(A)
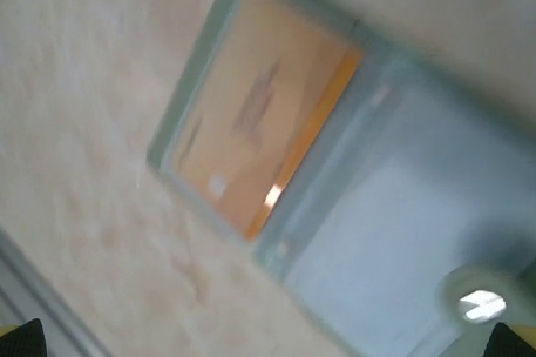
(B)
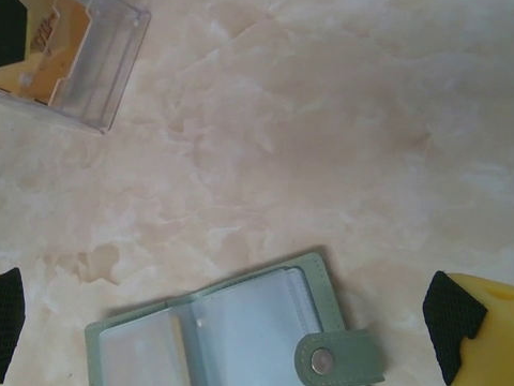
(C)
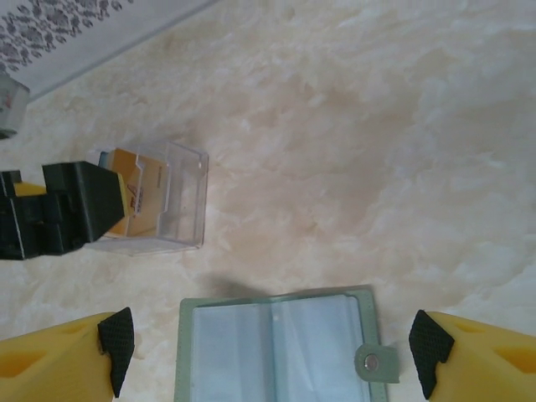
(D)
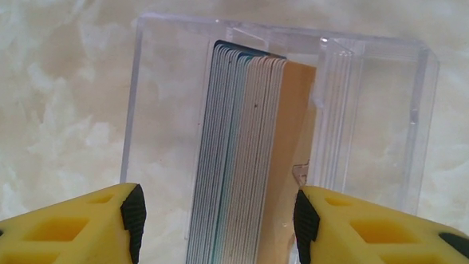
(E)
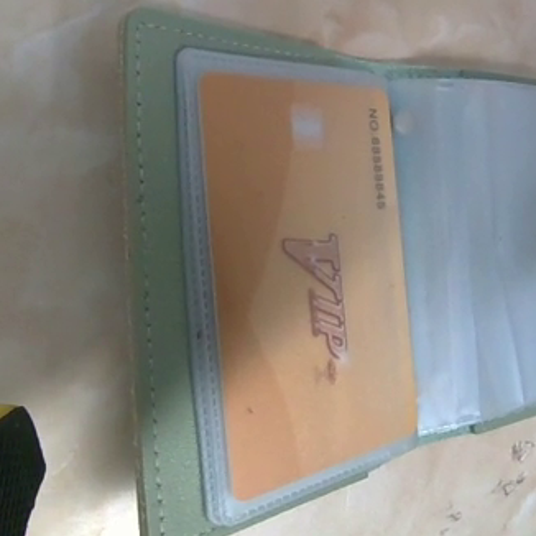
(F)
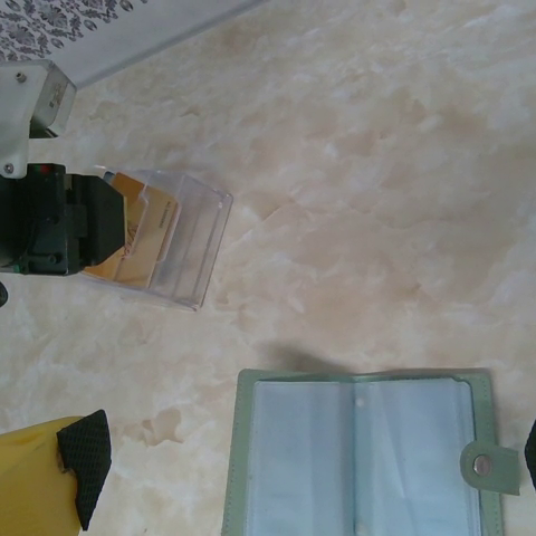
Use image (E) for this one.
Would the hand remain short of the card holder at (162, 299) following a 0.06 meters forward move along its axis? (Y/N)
N
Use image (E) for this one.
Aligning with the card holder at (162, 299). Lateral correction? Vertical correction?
left by 0.032 meters, up by 0.003 meters
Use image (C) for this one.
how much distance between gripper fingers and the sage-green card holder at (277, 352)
0.183 meters
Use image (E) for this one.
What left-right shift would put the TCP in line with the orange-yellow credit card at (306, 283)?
left by 0.006 meters
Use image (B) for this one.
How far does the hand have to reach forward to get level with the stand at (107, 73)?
0.269 meters
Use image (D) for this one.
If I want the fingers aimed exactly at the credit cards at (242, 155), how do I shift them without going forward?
right by 0.007 meters, up by 0.007 meters
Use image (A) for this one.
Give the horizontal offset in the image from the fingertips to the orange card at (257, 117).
left by 0.001 meters
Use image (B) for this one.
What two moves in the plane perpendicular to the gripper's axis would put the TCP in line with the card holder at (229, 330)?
right by 0.005 meters, down by 0.118 meters
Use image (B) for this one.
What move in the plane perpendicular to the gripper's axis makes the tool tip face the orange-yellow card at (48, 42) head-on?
left by 0.126 meters, up by 0.000 meters
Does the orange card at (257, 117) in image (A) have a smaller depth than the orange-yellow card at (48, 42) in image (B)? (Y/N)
Y
